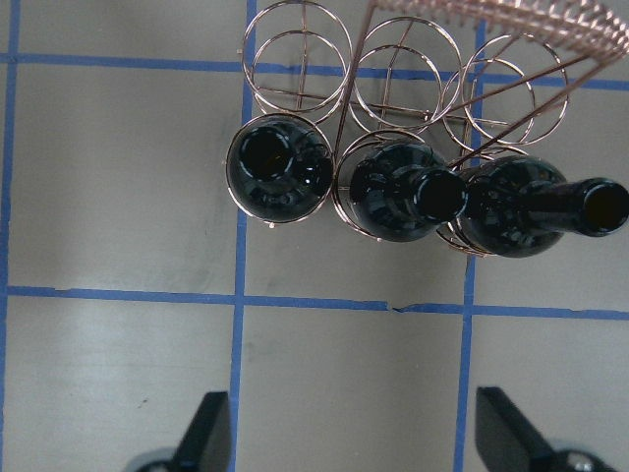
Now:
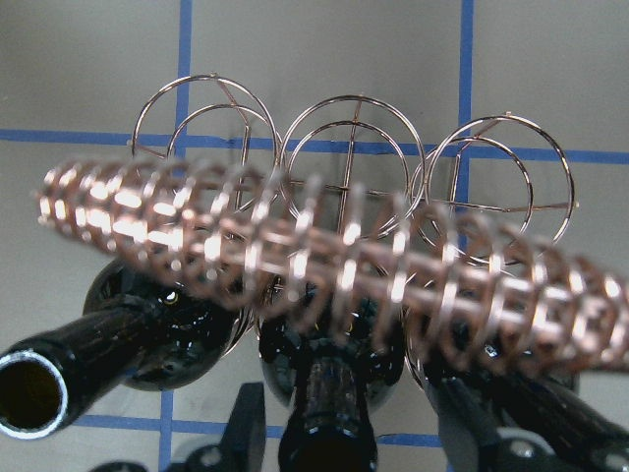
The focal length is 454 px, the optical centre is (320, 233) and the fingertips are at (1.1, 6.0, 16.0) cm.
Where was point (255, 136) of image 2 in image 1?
[310, 63]
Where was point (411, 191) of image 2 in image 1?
[442, 101]
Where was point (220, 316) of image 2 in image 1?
[327, 169]
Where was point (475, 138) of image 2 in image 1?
[492, 59]
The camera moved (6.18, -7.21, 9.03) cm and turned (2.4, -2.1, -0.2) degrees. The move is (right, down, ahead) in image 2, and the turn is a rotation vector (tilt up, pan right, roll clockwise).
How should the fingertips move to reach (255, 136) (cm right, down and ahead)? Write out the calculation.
Match in image 1: (310, 63)
Lens distortion: small
Without the rotation = (310, 63) rotated by (-2.4, 2.1, 0.2) degrees = (327, 84)
Shift in x = 327 − 255 = 72 px
Pixels from centre = 327 − 320 = 7 px
Depth = (focal length × move right − pixels from centre × move ahead) ÷ shift = (454 × 6.18 − 7 × 9.03) ÷ 72 = (2805.72 − 63.21) ÷ 72 = 2742.51 ÷ 72 = 38.1 cm
Right of the camera = (x − centre x) × depth ÷ focal length = (255 − 320) × 38.1 ÷ 454 = -5.5 cm
Down from the camera = (y − centre y) × depth ÷ focal length = (136 − 233) × 38.1 ÷ 454 = -8.1 cm
From the fingertips = (right, down, depth) − fingertips = (-5.5, -8.1, 38.1) − (1.1, 6.0, 16.0) = (-6.6, -14.1, 22.1) cm
Would closing now pinch that exact spot? no
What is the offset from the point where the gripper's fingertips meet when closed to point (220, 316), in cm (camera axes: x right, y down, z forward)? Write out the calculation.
Match in image 1: (327, 169)
Lens distortion: small
Without the rotation = (327, 169) rotated by (-2.4, 2.1, 0.2) degrees = (344, 188)
Shift in y = 188 − 316 = -128 px
Pixels from centre = 188 − 233 = -45 px
Depth = (focal length × move down − pixels from centre × move ahead) ÷ shift = (454 × (-7.21) − (-45) × 9.03) ÷ (-128) = (-3273.34 − (-406.35)) ÷ (-128) = -2866.99 ÷ (-128) = 22.4 cm
Right of the camera = (x − centre x) × depth ÷ focal length = (220 − 320) × 22.4 ÷ 454 = -4.9 cm
Down from the camera = (y − centre y) × depth ÷ focal length = (316 − 233) × 22.4 ÷ 454 = 4.1 cm
From the fingertips = (right, down, depth) − fingertips = (-4.9, 4.1, 22.4) − (1.1, 6.0, 16.0) = (-6.0, -1.9, 6.4) cm
Would closing now pinch that exact spot? no
